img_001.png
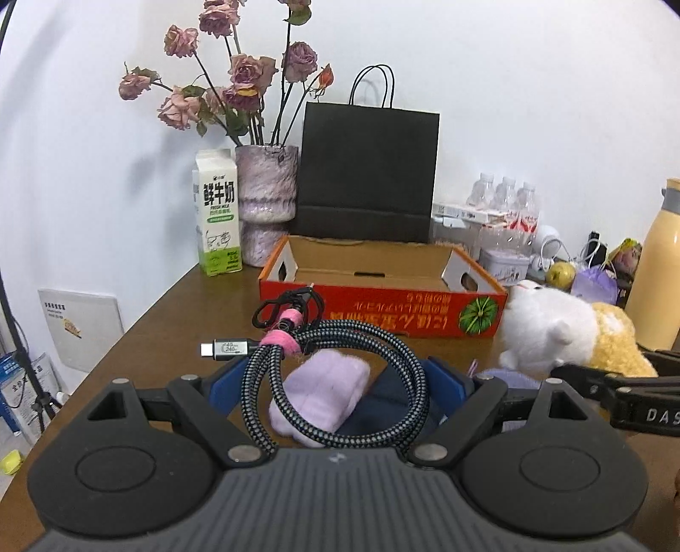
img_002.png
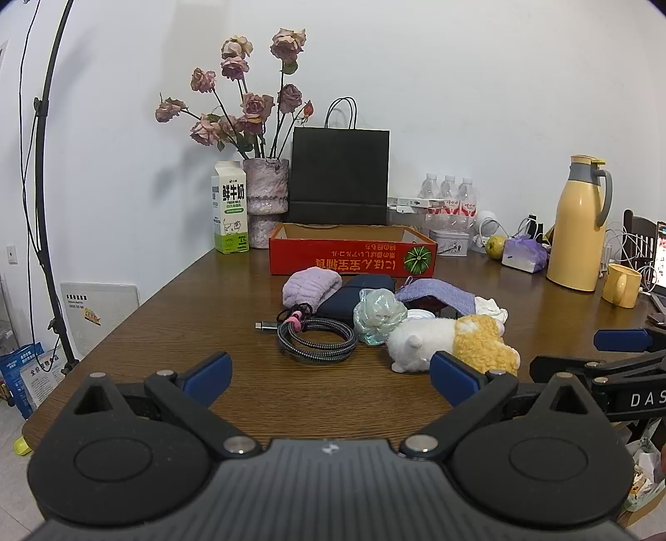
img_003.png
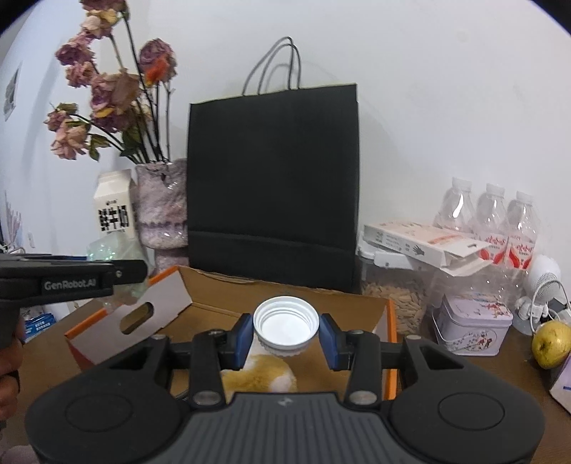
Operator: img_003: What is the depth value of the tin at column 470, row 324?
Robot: Roughly 274 mm.
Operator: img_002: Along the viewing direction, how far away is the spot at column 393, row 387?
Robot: 275 mm or so.
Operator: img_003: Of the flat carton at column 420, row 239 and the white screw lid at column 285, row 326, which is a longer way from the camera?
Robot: The flat carton is further away.
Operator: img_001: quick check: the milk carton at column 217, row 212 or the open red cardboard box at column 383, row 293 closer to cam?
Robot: The open red cardboard box is the nearer one.
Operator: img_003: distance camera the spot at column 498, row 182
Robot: The camera is 314 mm from the spot at column 498, row 182.
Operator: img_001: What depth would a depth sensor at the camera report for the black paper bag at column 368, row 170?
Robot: I'd estimate 557 mm.
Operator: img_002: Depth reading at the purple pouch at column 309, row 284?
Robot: Depth: 419 mm.
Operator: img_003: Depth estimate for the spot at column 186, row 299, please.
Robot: 412 mm, roughly.
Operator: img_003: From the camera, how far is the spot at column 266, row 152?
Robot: I'd estimate 320 mm.
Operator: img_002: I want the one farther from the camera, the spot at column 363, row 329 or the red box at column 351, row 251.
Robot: The red box at column 351, row 251 is further.
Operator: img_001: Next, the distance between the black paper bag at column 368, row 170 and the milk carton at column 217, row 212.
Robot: 286 mm
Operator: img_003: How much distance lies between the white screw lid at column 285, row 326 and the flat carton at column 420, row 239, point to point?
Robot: Roughly 216 mm in a straight line.
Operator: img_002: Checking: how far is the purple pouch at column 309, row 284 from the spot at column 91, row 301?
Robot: Around 1036 mm, point to point.
